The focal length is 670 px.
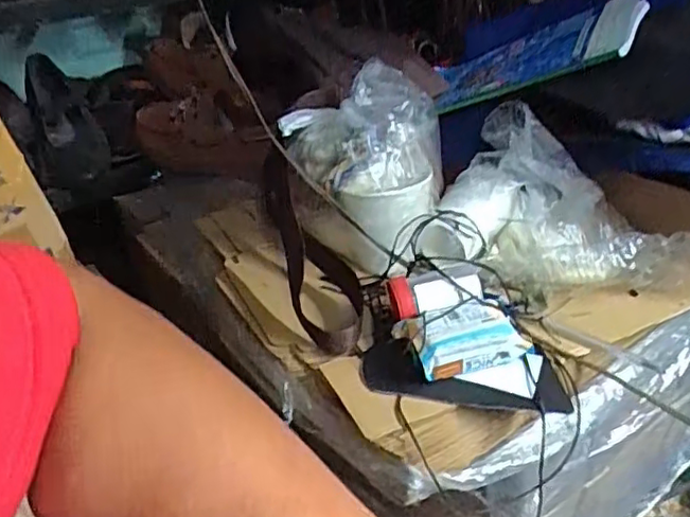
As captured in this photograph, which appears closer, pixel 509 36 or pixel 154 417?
pixel 154 417

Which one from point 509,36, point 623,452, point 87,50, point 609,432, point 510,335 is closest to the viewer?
point 510,335

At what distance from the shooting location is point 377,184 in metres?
0.56

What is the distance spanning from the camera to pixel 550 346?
0.54m

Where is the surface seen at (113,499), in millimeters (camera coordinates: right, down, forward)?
(-84, 87, 242)

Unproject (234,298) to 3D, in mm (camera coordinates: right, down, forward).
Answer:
(-96, 35, 585)

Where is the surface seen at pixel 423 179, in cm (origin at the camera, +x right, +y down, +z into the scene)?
(6.9, -6.9, 58.6)

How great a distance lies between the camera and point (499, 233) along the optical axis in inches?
24.47

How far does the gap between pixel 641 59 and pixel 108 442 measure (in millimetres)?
530

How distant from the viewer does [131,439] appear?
244mm

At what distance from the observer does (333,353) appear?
53.1 cm

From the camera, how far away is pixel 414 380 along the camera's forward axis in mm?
492

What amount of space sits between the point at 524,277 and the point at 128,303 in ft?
1.21

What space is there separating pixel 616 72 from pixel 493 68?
0.454 feet

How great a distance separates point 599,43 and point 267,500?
0.53 metres

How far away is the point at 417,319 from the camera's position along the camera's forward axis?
1.662ft

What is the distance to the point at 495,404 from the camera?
48.4cm

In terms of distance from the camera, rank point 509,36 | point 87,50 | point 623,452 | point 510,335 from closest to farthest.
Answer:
point 510,335 → point 623,452 → point 509,36 → point 87,50

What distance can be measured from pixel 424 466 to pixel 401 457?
1.9 cm

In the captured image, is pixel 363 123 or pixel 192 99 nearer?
pixel 363 123

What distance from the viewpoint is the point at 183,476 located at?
239mm

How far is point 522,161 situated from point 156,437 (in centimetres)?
42.8

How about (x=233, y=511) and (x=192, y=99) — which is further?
(x=192, y=99)
